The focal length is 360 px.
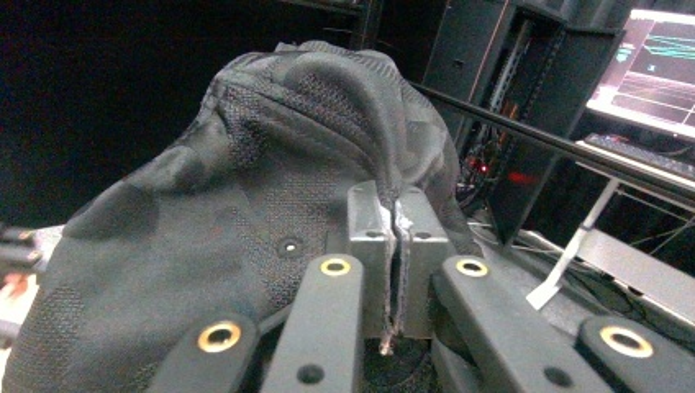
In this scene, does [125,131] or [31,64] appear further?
[125,131]

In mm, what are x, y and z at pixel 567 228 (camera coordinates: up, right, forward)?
(-178, 1209, 1938)

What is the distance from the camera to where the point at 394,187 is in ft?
0.375

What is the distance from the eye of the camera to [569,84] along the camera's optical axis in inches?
60.03

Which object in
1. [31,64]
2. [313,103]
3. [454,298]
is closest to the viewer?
[454,298]

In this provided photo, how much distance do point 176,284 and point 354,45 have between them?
56.55 inches

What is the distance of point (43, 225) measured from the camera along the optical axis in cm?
116.9

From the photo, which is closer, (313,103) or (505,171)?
(313,103)

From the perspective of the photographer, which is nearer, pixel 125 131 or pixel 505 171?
pixel 125 131

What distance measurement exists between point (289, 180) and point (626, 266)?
1779 mm

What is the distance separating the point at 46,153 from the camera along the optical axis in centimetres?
105.8

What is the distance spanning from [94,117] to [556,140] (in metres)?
1.357

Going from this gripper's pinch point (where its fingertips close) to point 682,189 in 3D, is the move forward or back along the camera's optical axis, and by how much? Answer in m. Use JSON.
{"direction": "forward", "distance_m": 0.707}

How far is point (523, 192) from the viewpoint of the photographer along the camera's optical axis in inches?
64.81

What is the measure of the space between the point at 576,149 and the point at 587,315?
41.46 inches

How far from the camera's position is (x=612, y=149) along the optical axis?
1132mm

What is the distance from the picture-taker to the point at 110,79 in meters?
1.045

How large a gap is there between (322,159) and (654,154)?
149.7cm

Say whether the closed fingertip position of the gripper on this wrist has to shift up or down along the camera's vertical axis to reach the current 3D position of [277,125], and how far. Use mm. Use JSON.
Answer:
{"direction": "up", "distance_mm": 29}

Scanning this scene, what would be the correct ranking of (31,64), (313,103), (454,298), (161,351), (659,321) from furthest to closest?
1. (659,321)
2. (31,64)
3. (313,103)
4. (161,351)
5. (454,298)

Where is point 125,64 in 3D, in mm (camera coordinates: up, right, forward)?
(388, -653, 1043)

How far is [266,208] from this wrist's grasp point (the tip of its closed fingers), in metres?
0.036

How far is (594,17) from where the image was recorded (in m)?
1.681

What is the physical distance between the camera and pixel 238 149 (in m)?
0.119

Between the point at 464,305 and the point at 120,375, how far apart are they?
0.295 feet

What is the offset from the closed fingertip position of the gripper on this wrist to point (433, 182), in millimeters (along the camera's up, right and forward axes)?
(12, 25, 29)

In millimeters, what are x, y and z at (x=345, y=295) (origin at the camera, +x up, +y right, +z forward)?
(-18, 0, 65)
